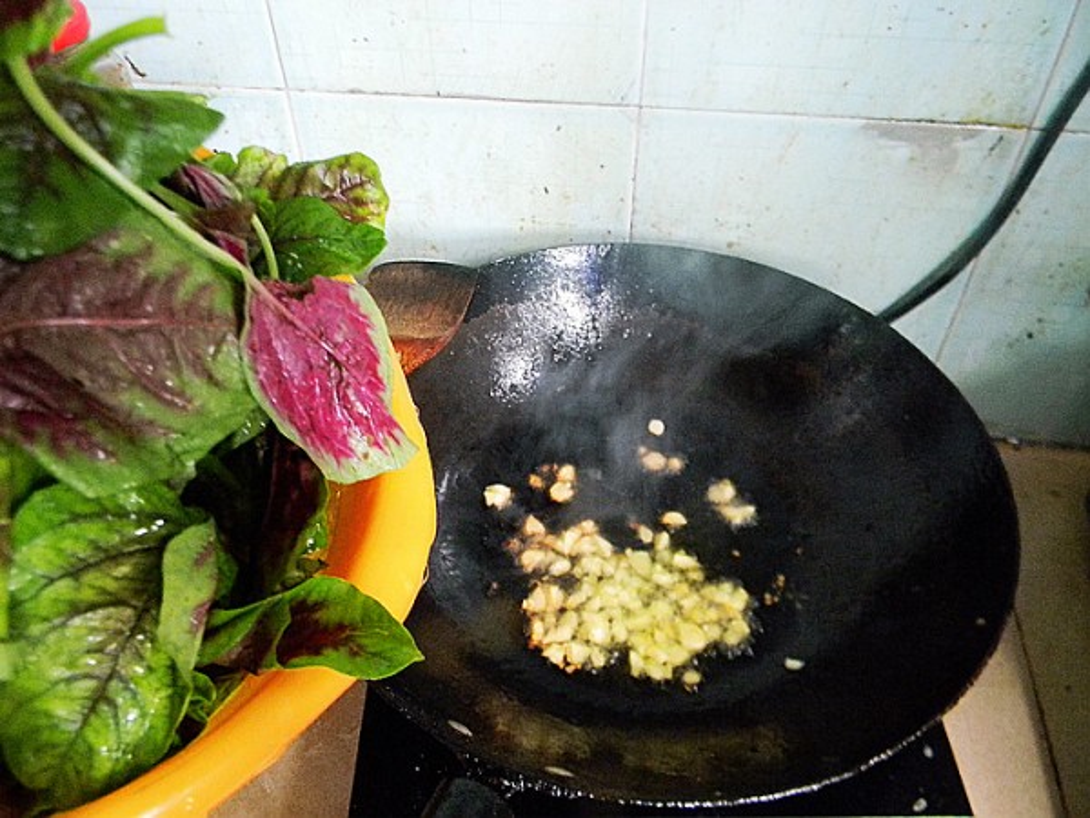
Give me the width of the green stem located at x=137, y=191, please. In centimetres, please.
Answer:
0.4 cm
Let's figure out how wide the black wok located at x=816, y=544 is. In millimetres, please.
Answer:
333 mm
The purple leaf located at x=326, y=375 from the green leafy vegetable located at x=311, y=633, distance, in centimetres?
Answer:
9.3 cm
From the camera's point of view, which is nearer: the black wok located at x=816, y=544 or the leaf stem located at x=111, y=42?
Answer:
the leaf stem
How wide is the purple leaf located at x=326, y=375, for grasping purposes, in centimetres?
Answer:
5.0 cm
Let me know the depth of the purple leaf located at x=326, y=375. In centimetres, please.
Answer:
52.7 cm
